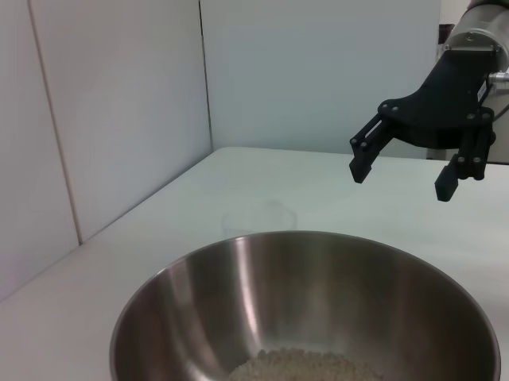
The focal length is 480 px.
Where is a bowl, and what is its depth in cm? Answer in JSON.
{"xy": [238, 294], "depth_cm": 39.0}
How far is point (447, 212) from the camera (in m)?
0.621
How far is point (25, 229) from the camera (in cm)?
50.4
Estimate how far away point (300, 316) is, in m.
0.396
